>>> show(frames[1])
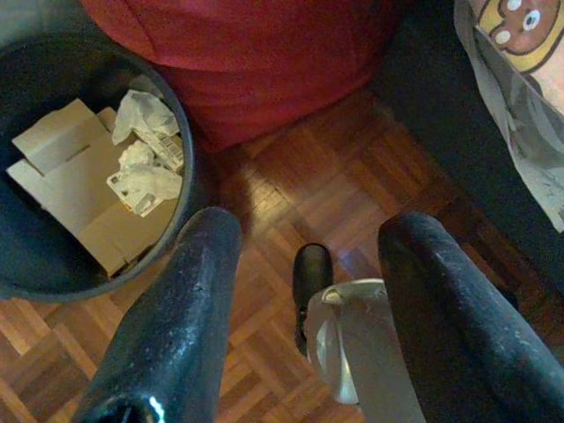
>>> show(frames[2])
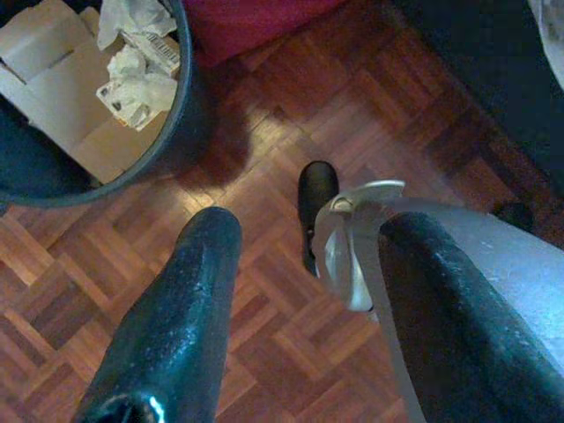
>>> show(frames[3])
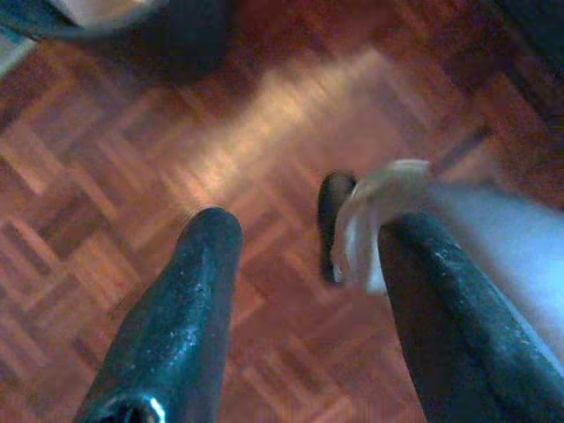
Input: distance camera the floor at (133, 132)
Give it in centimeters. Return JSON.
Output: {"value_cm": 62.6}
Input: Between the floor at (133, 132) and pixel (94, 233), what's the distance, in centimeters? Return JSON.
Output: {"value_cm": 19.7}
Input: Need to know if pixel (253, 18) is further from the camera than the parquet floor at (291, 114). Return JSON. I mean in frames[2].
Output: {"value": false}
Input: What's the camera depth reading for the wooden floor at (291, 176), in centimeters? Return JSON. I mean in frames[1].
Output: {"value_cm": 65.2}
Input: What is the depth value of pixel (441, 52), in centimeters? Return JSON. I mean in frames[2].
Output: {"value_cm": 57.6}
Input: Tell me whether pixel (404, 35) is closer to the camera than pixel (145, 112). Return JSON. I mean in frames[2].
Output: {"value": false}
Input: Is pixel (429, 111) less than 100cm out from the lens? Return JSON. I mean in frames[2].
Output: {"value": true}
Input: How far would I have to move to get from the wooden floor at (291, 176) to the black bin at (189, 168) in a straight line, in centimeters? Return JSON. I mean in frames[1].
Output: {"value_cm": 28.5}
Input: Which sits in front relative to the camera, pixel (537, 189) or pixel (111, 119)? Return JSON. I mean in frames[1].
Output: {"value": "pixel (537, 189)"}
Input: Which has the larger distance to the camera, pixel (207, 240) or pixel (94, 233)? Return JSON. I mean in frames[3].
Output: {"value": "pixel (94, 233)"}
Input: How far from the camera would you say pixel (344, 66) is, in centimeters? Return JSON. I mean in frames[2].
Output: {"value_cm": 60.3}
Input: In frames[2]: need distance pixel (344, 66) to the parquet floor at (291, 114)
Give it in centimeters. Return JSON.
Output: {"value_cm": 12.1}
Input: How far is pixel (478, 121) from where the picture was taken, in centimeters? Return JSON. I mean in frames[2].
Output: {"value_cm": 60.6}
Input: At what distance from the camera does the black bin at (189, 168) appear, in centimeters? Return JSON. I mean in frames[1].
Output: {"value_cm": 39.3}
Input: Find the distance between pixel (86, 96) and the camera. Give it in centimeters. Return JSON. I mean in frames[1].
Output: {"value_cm": 49.4}
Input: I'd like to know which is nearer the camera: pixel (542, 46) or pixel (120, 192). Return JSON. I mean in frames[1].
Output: {"value": "pixel (542, 46)"}
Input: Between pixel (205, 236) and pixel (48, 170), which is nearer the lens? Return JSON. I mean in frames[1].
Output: {"value": "pixel (205, 236)"}
